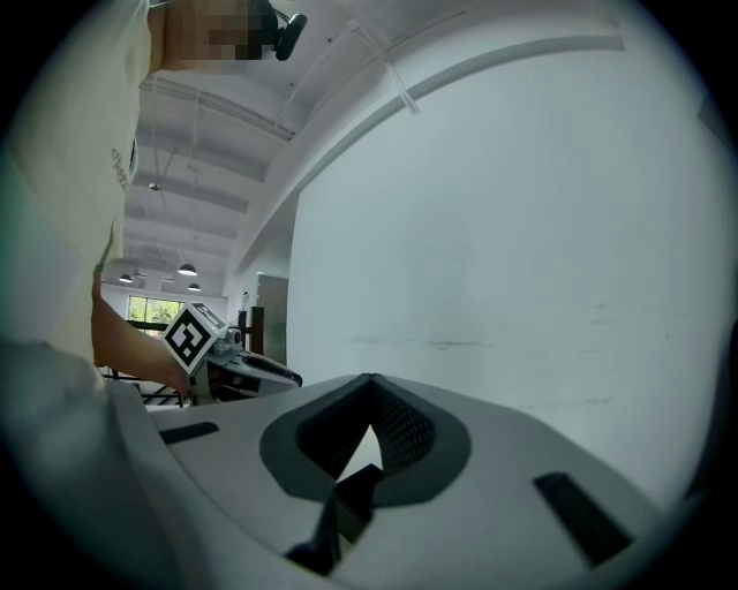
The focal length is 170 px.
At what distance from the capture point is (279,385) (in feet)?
0.692

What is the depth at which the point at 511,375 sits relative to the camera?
296 mm

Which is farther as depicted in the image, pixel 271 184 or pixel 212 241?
pixel 212 241

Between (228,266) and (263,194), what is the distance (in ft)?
11.520

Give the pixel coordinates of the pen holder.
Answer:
(353, 492)

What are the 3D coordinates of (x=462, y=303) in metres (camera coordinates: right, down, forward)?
(0.225, 0.023, 0.391)

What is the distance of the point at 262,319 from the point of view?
187.7 cm

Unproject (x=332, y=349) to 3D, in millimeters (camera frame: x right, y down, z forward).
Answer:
(-153, 232, 699)

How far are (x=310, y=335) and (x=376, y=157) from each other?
0.892m

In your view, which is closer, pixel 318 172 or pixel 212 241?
pixel 318 172

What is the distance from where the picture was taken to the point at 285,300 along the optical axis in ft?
14.435

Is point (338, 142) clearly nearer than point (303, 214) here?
Yes

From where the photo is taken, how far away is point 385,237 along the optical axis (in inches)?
22.58

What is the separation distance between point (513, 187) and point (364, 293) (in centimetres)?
54.0

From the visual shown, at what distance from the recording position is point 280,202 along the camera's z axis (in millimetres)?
1353

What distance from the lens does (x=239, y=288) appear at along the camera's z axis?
390.7cm

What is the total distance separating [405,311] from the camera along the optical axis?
496 millimetres

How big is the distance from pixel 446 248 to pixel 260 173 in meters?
3.595
